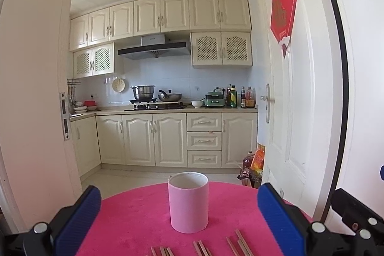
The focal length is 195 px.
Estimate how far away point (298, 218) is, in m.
0.07
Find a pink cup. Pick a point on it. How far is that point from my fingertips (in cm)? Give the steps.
Where the fingertips would meet: pixel (178, 182), depth ≈ 13.1 cm
Pink cup: pixel (187, 202), depth ≈ 34.9 cm
Forward = object depth − fingertip depth = 34.9 − 13.1 = 21.8 cm
Right of the fingertips ≈ 1.7 cm
Down from the fingertips ≈ 9.7 cm
Total distance = √(forward² + right² + down²) = √(21.8² + 1.7² + 9.7²) = 23.9 cm
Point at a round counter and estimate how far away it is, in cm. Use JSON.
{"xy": [126, 224], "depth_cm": 39.6}
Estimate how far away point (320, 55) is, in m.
0.45
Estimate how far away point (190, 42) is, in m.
2.30
